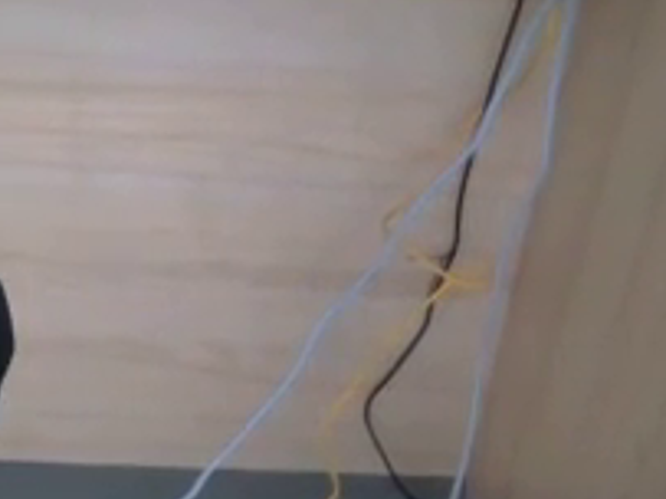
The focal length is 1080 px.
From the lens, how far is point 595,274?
2.609 ft

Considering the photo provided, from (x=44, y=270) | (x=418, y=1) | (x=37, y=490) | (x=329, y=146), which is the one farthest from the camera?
(x=37, y=490)

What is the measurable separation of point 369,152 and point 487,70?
0.422 feet

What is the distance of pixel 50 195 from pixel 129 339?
0.191m

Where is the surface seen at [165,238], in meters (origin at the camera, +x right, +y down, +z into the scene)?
(-0.157, -0.009, 1.073)

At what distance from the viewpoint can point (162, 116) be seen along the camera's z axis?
988 millimetres

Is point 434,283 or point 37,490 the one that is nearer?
point 434,283

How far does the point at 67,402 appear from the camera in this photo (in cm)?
122.8

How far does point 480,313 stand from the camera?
1.115m

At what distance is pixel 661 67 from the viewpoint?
0.693 m

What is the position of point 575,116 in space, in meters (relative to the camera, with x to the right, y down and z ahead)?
(0.190, -0.102, 0.876)

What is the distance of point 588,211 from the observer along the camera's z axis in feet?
2.713

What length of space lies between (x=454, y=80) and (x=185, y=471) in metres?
0.584

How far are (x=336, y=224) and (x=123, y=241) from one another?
0.206m

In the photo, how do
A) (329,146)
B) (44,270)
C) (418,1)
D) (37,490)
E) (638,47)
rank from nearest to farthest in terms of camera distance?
(638,47) < (418,1) < (329,146) < (44,270) < (37,490)

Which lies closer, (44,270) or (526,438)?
(526,438)

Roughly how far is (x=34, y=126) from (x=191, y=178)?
14.4 cm

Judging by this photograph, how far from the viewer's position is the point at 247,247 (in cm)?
107.9

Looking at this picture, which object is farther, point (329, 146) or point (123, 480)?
point (123, 480)

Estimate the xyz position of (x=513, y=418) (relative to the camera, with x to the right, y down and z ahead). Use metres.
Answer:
(0.171, 0.159, 1.034)

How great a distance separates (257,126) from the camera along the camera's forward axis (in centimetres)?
99.2

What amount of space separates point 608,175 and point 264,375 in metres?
0.519

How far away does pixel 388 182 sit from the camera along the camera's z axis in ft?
3.355
